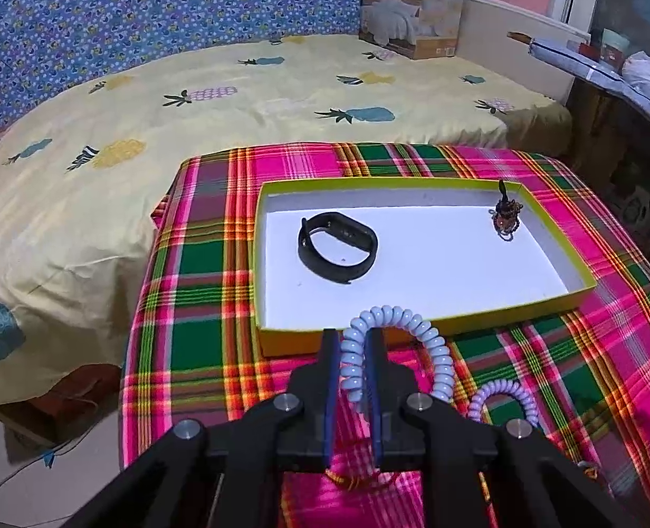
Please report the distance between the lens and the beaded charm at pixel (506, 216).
29 cm
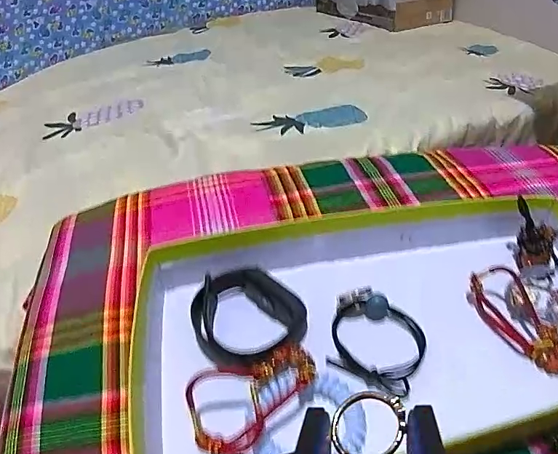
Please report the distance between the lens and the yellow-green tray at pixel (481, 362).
21 cm
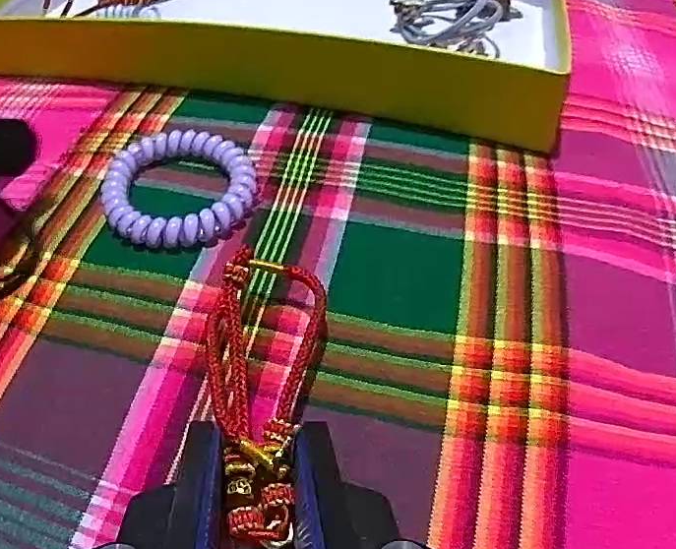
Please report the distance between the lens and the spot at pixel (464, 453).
14 cm
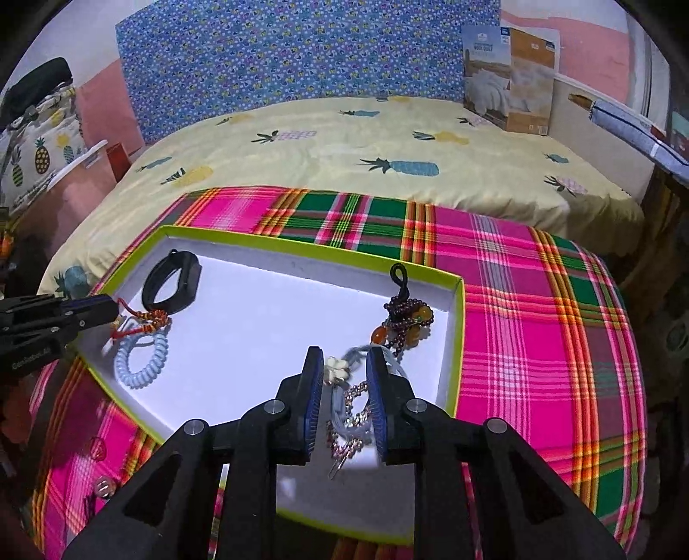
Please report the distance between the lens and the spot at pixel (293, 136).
70 cm
